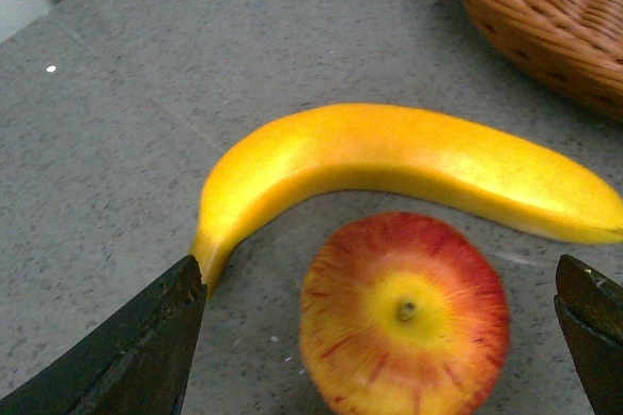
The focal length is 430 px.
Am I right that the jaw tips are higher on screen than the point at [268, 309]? yes
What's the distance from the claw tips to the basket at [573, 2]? 223mm
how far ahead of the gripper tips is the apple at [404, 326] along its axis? 8mm
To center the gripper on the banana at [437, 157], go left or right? right
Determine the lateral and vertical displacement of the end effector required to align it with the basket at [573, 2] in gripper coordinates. right: 129mm / up: 32mm
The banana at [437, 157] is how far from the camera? 180mm
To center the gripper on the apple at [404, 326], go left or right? right
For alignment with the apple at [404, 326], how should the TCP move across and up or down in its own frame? right: 12mm / down: 32mm
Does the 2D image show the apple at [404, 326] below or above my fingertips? below
